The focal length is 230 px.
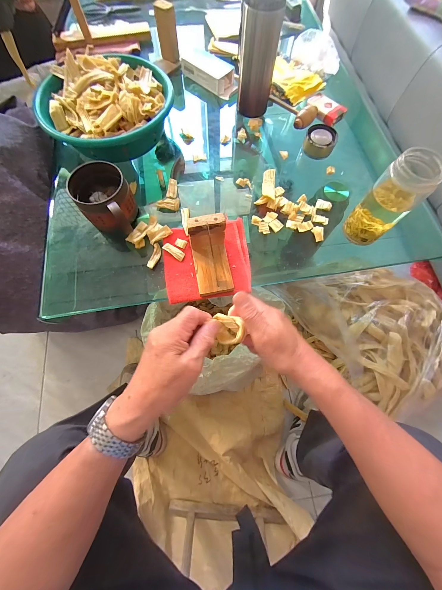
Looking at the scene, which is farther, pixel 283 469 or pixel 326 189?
pixel 283 469

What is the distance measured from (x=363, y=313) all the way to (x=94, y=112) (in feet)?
2.844

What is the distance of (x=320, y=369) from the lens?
0.855ft

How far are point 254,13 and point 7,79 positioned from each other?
91.3 centimetres

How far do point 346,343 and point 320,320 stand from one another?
128 millimetres

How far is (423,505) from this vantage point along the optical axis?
213 mm

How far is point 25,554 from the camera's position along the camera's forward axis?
0.625 ft

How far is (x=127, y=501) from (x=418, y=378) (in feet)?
2.532

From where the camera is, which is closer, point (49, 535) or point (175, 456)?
point (49, 535)

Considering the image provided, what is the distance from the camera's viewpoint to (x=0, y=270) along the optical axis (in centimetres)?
48.7

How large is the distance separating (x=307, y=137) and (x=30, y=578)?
0.742 meters

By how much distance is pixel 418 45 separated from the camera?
707 millimetres

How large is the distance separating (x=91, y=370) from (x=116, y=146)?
2.231 feet

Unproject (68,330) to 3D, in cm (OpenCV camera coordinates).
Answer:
(-44.4, 10.3, 65.9)

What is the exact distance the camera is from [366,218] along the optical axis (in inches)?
15.65

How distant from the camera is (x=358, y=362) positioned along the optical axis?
0.631 m

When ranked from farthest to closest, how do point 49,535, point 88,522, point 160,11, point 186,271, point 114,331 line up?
point 114,331 → point 160,11 → point 186,271 → point 88,522 → point 49,535

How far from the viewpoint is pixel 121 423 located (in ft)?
0.729

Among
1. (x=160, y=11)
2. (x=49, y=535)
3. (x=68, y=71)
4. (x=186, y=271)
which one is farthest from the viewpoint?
(x=160, y=11)

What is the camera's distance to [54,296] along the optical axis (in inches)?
16.00

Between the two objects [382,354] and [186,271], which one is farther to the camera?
[382,354]

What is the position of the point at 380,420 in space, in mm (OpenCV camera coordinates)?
(173, 135, 244)

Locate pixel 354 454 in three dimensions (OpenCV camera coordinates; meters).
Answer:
(0.153, 0.183, 0.260)
